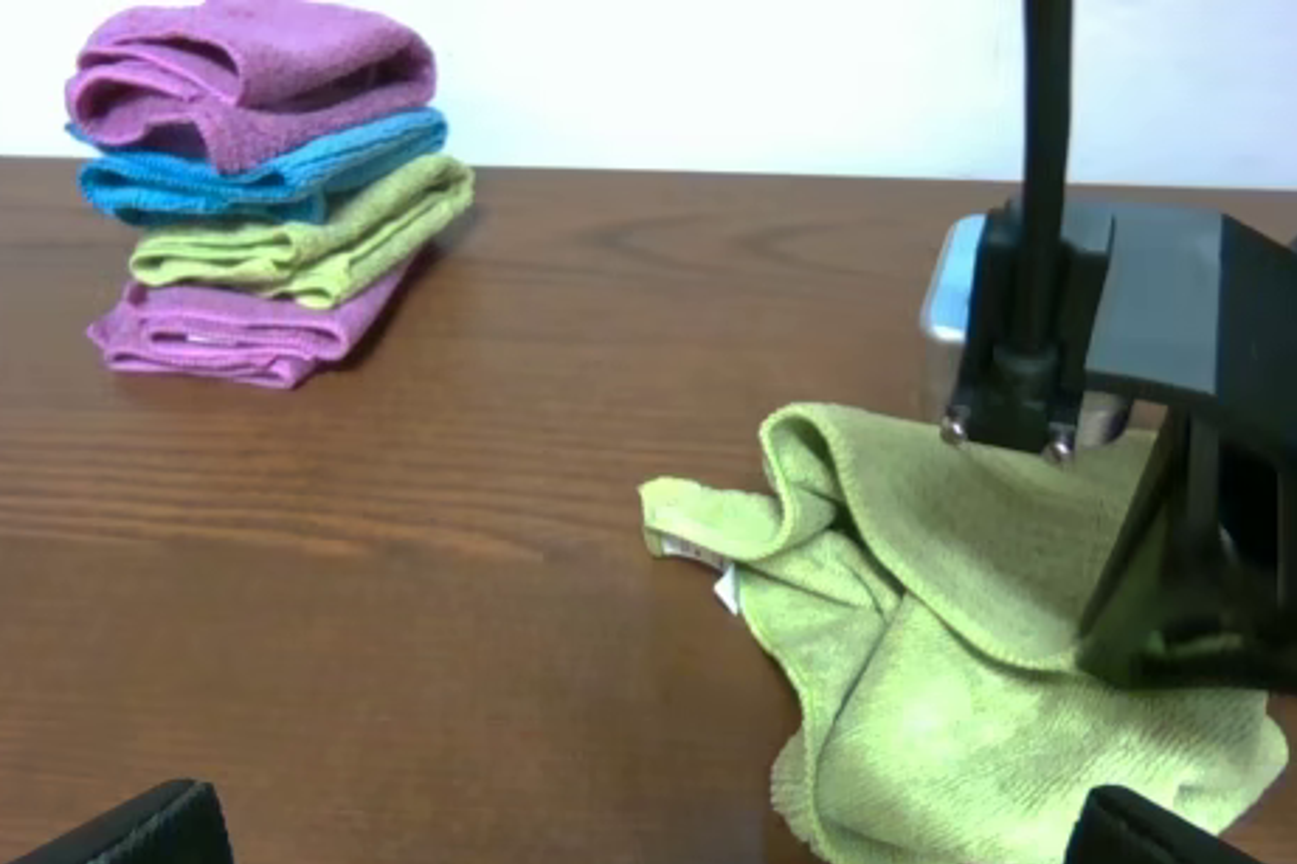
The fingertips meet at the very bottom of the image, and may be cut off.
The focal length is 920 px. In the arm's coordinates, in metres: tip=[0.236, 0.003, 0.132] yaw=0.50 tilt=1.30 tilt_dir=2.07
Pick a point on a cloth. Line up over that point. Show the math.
Cloth: at (223, 80)
Spot straight below the gripper: below the picture
Gap right in the picture ≈ -0.167 m
Gap up in the picture ≈ 0.335 m
Picture right, in the arm's axes = (cos(yaw), sin(yaw)) = (cos(0.50), sin(0.50)) = (0.878, 0.479)
Picture up, in the arm's axes = (-sin(yaw), cos(yaw)) = (-0.479, 0.878)
Move = gap right × picture right + gap up × picture up = -0.167 × (0.878, 0.479) + 0.335 × (-0.479, 0.878) = (-0.307, 0.214) m
Target = tip + move = (0.236, 0.003) + (-0.307, 0.214) = (-0.071, 0.217) m
Distance to move = √((-0.307)² + 0.214²) = 0.374 m
Lined up already (within 0.02 m)? 0.374 ≥ 0.02, so no
